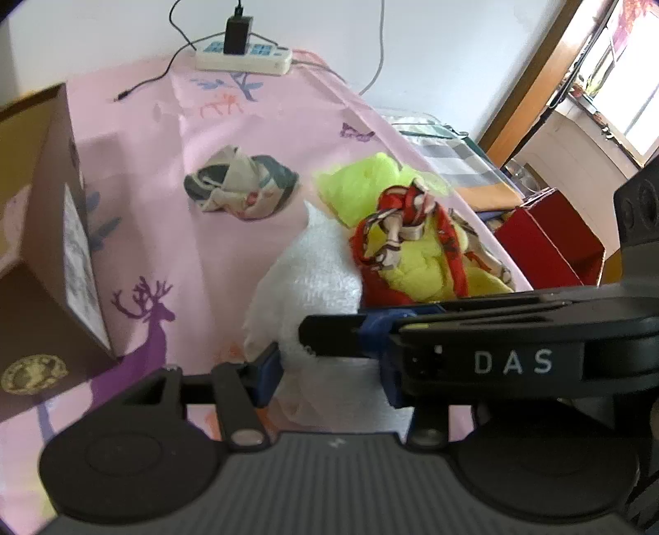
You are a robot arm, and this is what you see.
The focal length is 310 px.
Question: The surface at [370, 228] and the surface at [476, 324]: which of them is farther from the lens? Reply in plain English.
Answer: Given the surface at [370, 228] and the surface at [476, 324], the farther one from the lens is the surface at [370, 228].

Question: The surface at [335, 30] and the surface at [208, 219]: which of them is farther from the lens? Reply in plain English.
Answer: Given the surface at [335, 30] and the surface at [208, 219], the farther one from the lens is the surface at [335, 30].

Question: The surface at [284, 356] and the surface at [256, 265]: which of them is farther from the lens? Reply in plain English.
Answer: Given the surface at [284, 356] and the surface at [256, 265], the farther one from the lens is the surface at [256, 265].

Question: Estimate the distance between the camera and the surface at [469, 294]. Reply in plain English.
Answer: The surface at [469, 294] sits 23.4 cm from the camera.

Question: Estimate how far the surface at [284, 356] lies from the surface at [469, 294] in the physical scene. Reply in plain English.
Answer: The straight-line distance between the surface at [469, 294] and the surface at [284, 356] is 16.1 cm.

